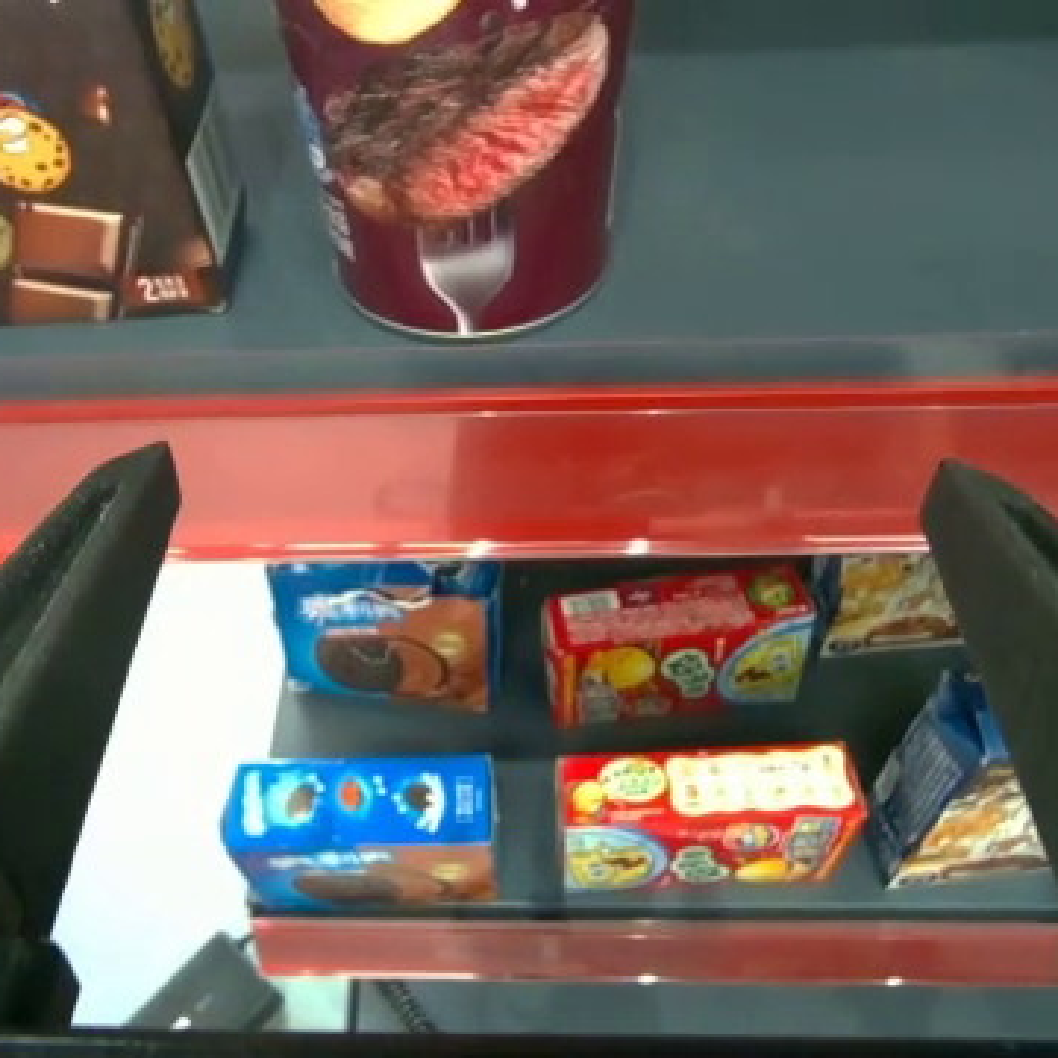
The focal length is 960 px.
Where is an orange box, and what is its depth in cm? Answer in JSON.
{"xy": [712, 818], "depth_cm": 47.7}
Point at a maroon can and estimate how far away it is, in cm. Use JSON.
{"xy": [456, 89], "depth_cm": 17.0}
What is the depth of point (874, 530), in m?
0.22
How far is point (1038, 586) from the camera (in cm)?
10.0
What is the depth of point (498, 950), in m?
0.55
